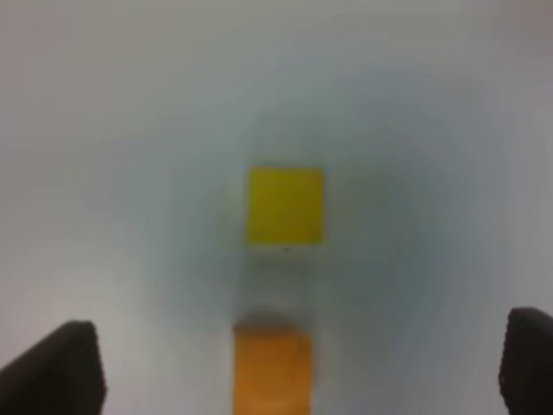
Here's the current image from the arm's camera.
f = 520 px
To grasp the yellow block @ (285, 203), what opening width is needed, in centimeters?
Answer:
3.9cm
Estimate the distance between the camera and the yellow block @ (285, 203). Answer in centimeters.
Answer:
27.1cm
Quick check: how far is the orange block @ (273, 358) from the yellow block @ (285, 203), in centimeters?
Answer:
7.9cm
